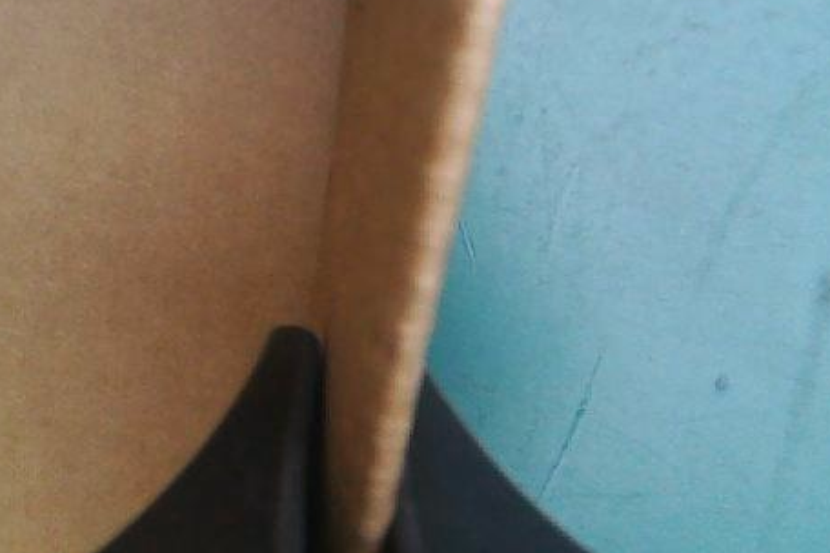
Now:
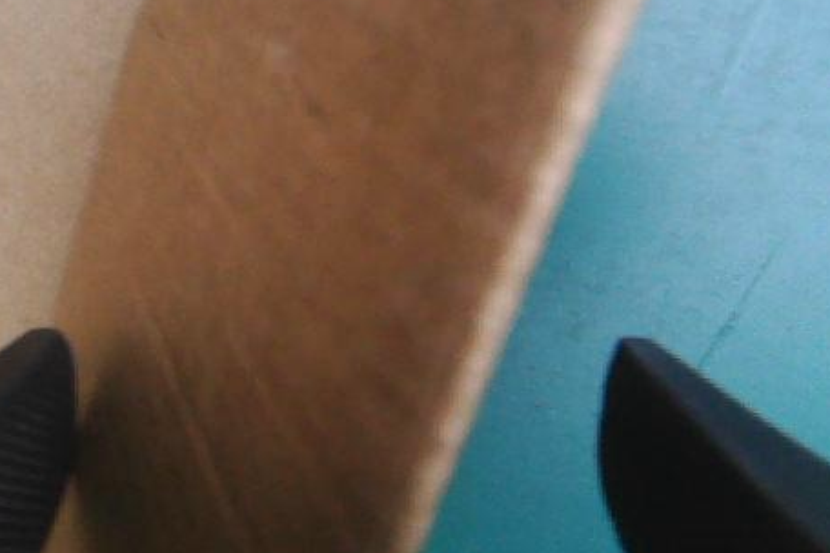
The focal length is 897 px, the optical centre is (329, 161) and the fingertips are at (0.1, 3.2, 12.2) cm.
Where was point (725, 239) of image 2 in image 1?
[568, 347]
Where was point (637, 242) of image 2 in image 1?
[513, 353]
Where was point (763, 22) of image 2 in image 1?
[566, 205]
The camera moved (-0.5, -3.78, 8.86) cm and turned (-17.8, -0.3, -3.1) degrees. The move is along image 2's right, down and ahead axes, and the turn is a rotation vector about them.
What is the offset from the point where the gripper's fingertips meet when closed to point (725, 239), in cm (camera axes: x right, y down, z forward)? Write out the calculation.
In image 1: (568, 347)
Lens distortion: small
Corrected for the turn = (568, 347) rotated by (17.8, 0.3, 3.1) degrees = (566, 78)
Parallax in y = 78 - 239 = -161 px
Pixels from centre = 78 - 161 = -83 px
Depth = (focal length · move down - pixels from centre · move ahead) / parallax = (897 · (-3.78) - (-83) · 8.86) / (-161) = (-3390.66 - (-735.38)) / (-161) = -2655.28 / (-161) = 16.5 cm
Right of the camera = (x - centre x) · depth / focal length = (725 - 329) · 16.5 / 897 = 7.3 cm
Down from the camera = (y - centre y) · depth / focal length = (239 - 161) · 16.5 / 897 = 1.4 cm
Offset = (right, down, depth) - fingertips = (7.3, 1.4, 16.5) - (0.1, 3.2, 12.2) = (7.2, -1.8, 4.3) cm
Would the fingertips close on that exact spot? no
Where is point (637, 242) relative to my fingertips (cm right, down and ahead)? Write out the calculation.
In image 1: (513, 353)
Lens distortion: small
Corrected for the turn = (513, 353) rotated by (17.8, 0.3, 3.1) degrees = (511, 81)
Parallax in y = 81 - 242 = -161 px
Pixels from centre = 81 - 161 = -80 px
Depth = (focal length · move down - pixels from centre · move ahead) / parallax = (897 · (-3.78) - (-80) · 8.86) / (-161) = (-3390.66 - (-708.8)) / (-161) = -2681.86 / (-161) = 16.7 cm
Right of the camera = (x - centre x) · depth / focal length = (637 - 329) · 16.7 / 897 = 5.7 cm
Down from the camera = (y - centre y) · depth / focal length = (242 - 161) · 16.7 / 897 = 1.5 cm
Offset = (right, down, depth) - fingertips = (5.7, 1.5, 16.7) - (0.1, 3.2, 12.2) = (5.6, -1.7, 4.5) cm
Would the fingertips close on that exact spot? no
